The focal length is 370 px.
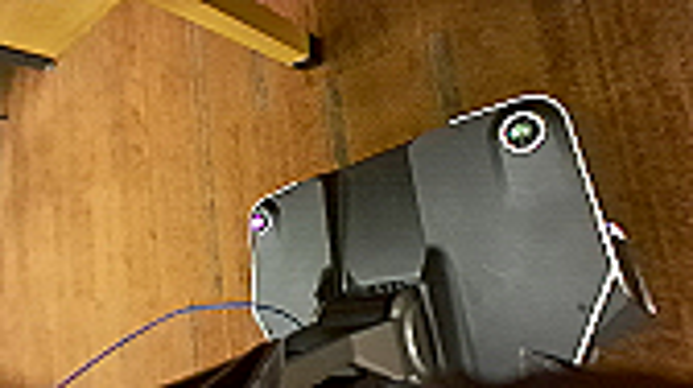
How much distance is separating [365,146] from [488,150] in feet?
1.593

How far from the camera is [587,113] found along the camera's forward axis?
700 millimetres

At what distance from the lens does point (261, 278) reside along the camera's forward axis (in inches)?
31.06

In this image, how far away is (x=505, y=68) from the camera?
786 millimetres

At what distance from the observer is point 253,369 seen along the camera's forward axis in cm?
11.9

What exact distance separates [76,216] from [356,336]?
229.6cm

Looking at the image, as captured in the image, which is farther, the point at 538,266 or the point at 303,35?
the point at 303,35

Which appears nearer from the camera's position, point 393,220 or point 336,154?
point 393,220

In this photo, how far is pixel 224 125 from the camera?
1.324 meters

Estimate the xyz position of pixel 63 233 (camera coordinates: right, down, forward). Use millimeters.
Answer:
(-1695, 237, 2239)

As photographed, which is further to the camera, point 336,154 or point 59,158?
point 59,158

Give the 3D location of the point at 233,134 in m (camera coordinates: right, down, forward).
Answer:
(-0.394, -0.209, 1.301)

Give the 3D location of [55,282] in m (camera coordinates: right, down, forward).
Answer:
(-1.817, 0.557, 2.330)

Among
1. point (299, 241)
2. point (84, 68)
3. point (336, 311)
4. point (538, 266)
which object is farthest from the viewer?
point (84, 68)

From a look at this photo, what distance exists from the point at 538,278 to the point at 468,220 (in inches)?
4.52

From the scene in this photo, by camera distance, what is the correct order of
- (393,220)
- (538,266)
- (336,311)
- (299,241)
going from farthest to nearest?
(299,241) → (393,220) → (336,311) → (538,266)

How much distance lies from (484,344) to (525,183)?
0.222 metres

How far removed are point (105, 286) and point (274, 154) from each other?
1.386 metres

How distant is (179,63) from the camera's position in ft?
4.899

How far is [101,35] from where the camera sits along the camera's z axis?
190.7 cm

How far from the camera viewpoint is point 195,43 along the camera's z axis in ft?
4.687

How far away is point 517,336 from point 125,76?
1940 mm

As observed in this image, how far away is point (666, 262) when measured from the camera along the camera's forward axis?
634 mm
